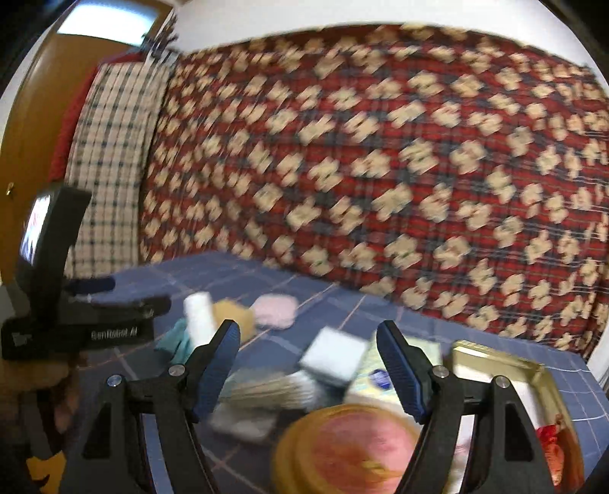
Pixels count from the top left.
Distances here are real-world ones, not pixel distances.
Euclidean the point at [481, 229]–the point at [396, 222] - 193 mm
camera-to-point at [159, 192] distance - 774 mm
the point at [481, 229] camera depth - 386 mm
